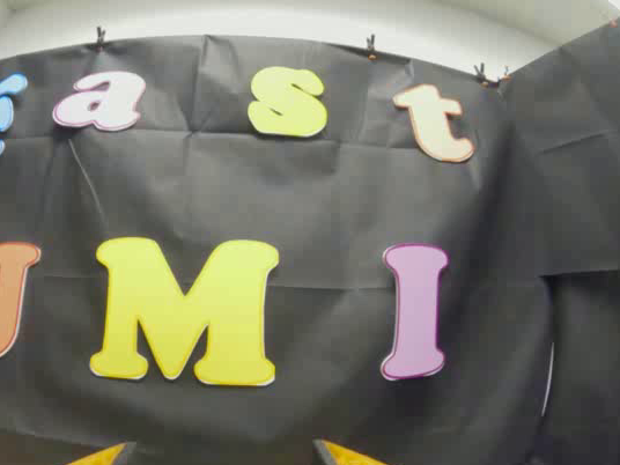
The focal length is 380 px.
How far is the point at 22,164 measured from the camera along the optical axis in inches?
26.46

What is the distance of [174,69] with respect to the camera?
91.2 cm

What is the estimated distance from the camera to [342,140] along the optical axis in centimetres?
94.6

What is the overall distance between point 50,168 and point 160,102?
0.340 metres

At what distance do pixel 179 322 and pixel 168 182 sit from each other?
347 mm

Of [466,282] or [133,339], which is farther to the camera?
[466,282]

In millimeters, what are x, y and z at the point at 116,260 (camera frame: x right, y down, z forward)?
(-376, 56, 655)

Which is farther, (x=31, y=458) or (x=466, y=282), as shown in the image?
(x=466, y=282)

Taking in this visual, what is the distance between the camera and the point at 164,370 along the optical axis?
59.8cm

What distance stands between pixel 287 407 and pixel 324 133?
0.740 m

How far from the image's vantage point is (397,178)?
92.2 centimetres

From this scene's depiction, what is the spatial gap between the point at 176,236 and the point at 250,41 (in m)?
0.793

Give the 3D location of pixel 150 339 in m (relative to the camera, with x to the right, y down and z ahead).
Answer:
(-0.290, 0.222, 0.614)

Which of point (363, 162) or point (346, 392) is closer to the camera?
point (346, 392)

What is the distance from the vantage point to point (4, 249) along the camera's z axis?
0.582 meters

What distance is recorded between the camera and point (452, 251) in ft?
2.797

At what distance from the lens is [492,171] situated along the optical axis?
1.001 meters

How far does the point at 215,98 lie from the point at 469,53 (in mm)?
1247

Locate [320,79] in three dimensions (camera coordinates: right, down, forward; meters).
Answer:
(0.058, -0.520, 1.032)

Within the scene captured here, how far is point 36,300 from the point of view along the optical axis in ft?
1.883

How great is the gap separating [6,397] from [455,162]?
1272mm
